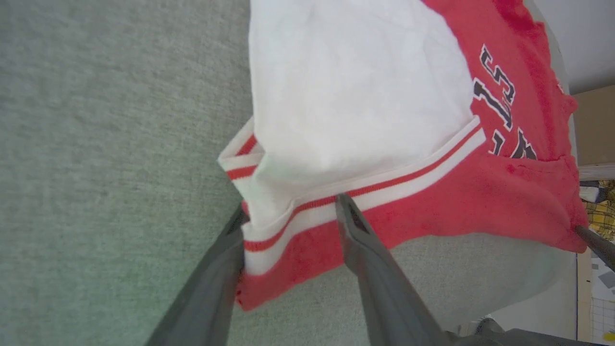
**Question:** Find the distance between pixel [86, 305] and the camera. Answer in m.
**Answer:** 0.073

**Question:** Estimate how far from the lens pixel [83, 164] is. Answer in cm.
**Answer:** 7.2

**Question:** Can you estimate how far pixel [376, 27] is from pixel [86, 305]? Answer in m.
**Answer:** 0.167

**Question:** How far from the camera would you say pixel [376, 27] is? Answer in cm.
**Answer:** 12.3

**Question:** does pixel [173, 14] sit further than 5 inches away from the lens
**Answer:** No.

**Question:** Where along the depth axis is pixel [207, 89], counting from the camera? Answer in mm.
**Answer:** 88

